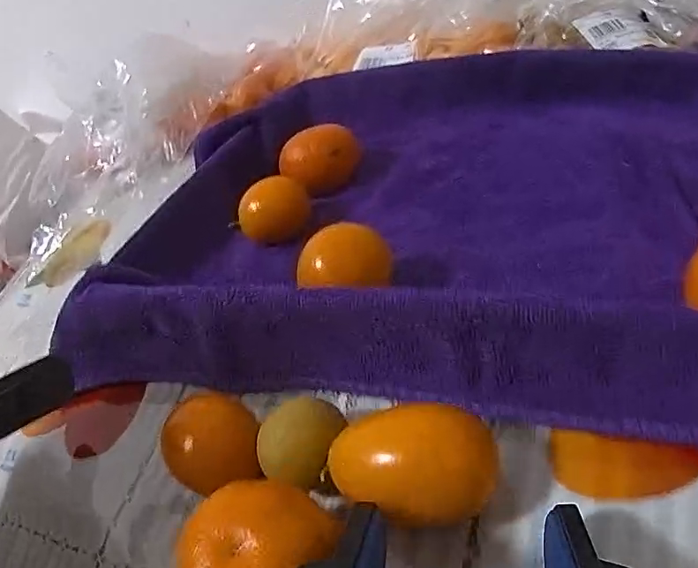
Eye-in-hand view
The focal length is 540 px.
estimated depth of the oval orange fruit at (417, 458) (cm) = 11.2
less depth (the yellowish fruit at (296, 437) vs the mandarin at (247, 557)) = mandarin
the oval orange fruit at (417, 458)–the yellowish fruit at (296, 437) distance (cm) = 3.9
